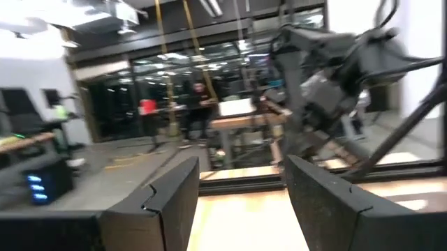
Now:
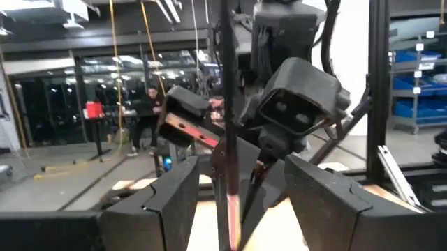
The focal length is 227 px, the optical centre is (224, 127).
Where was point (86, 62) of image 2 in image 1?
[137, 62]
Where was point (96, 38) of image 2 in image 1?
[145, 40]
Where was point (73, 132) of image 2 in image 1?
[132, 128]
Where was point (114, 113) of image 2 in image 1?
[166, 109]
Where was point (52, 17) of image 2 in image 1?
[109, 25]
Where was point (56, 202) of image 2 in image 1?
[124, 190]
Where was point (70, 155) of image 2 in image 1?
[131, 148]
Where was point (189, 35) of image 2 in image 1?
[230, 26]
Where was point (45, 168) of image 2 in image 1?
[113, 160]
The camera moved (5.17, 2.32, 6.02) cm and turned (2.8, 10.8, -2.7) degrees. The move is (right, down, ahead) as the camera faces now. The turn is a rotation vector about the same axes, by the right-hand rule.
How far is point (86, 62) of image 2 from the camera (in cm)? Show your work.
In image 1: (137, 62)
Lens distortion: small
Without the rotation = (137, 62) rotated by (-2.8, -10.8, 2.7) degrees = (88, 63)
Shift in x = 88 - 86 = 2 px, too small to triangulate
Depth by eye ≈ 431.6 cm
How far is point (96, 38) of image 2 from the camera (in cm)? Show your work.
In image 1: (145, 40)
Lens distortion: small
Without the rotation = (145, 40) rotated by (-2.8, -10.8, 2.7) degrees = (100, 41)
Shift in x = 100 - 96 = 4 px, too small to triangulate
Depth by eye ≈ 424.9 cm
